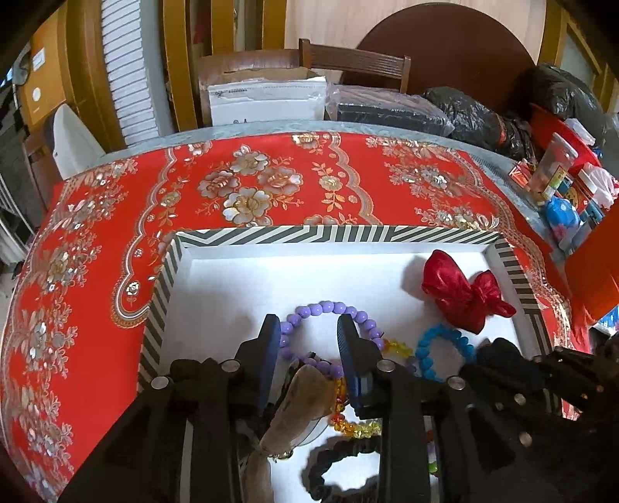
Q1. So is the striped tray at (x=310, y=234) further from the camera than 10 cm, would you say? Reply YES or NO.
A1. YES

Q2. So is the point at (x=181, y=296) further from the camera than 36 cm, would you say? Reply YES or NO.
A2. NO

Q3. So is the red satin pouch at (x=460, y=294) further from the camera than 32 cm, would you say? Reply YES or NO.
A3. NO

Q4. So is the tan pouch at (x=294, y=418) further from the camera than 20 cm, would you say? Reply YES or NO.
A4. NO

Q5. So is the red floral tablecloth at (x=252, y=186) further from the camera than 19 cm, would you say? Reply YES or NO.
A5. YES

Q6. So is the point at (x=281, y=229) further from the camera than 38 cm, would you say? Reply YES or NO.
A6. NO

